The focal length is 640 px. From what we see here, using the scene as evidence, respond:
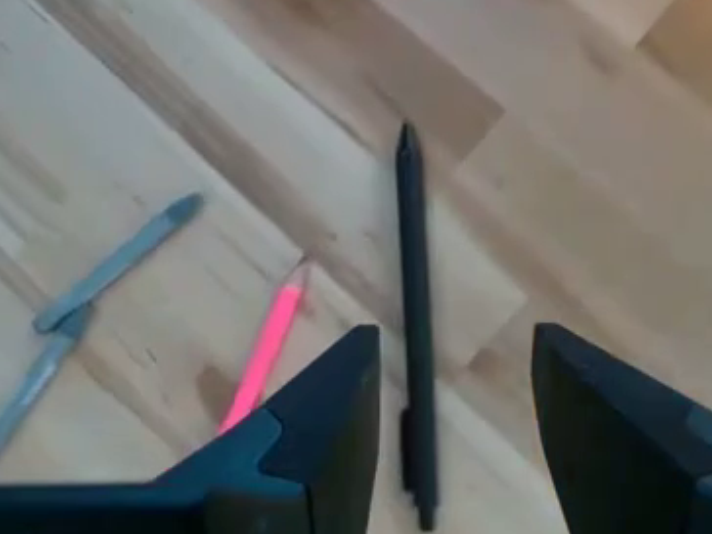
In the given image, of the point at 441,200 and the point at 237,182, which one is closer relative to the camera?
the point at 441,200

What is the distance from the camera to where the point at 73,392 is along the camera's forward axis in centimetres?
27.1

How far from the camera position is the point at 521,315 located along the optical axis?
222mm

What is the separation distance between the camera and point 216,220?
25.2cm

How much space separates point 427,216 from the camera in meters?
0.23

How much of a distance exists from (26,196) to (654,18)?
0.26m

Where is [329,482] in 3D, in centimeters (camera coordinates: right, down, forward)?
(-0.3, 2.2, 6.8)

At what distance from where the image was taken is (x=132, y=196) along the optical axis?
10.28 inches

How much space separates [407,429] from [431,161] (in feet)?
0.32

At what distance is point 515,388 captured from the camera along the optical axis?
0.22 m

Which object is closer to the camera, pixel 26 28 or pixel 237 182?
pixel 237 182

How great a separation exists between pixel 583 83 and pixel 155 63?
16.6 cm

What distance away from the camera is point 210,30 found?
0.820 feet

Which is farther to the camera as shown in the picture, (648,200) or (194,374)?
(194,374)

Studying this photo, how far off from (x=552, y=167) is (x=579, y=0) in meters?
0.06

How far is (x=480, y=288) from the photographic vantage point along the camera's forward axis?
22.6cm

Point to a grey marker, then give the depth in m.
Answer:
[120,265], 0.263 m

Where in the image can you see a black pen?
(407, 311)

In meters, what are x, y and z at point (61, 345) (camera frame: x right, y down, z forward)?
(-0.120, 0.032, 0.271)
